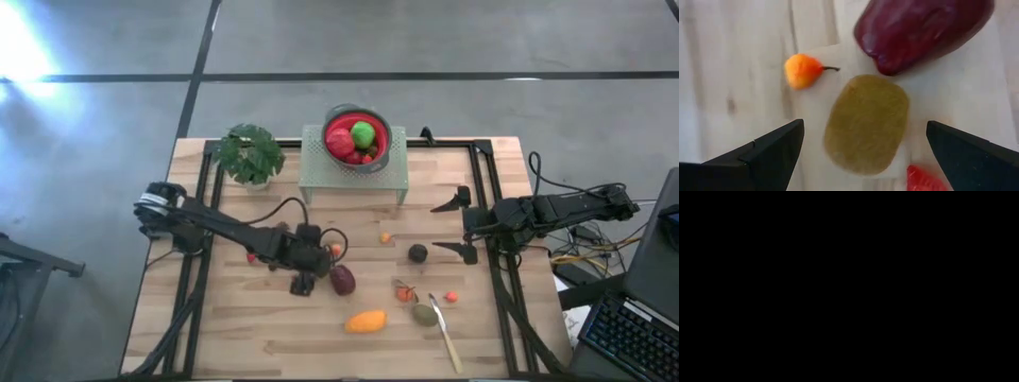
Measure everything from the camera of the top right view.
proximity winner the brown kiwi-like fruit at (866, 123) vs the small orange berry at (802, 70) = brown kiwi-like fruit
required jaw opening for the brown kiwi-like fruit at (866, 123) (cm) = 5.4
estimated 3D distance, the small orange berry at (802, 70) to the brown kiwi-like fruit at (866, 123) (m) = 0.072
